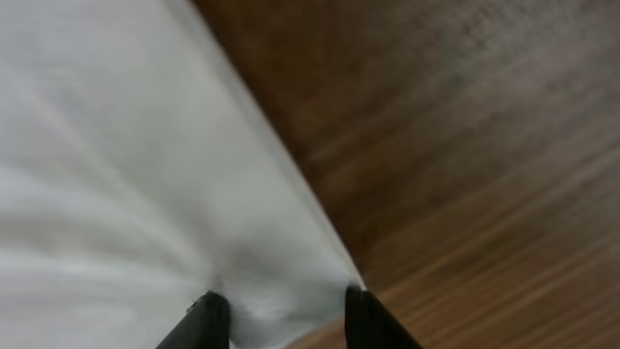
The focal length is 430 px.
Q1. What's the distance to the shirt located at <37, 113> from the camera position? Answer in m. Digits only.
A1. 0.070

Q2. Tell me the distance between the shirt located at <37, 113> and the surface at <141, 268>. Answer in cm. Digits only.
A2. 3.8

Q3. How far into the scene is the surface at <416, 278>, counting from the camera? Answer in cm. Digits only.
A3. 11.0

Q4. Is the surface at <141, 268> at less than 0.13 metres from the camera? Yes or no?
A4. yes

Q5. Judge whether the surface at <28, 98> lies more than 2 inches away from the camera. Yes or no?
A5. yes

